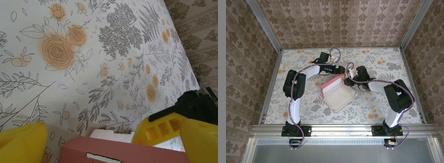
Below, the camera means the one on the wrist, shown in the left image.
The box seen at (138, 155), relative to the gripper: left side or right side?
right
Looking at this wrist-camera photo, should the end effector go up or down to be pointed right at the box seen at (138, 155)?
down
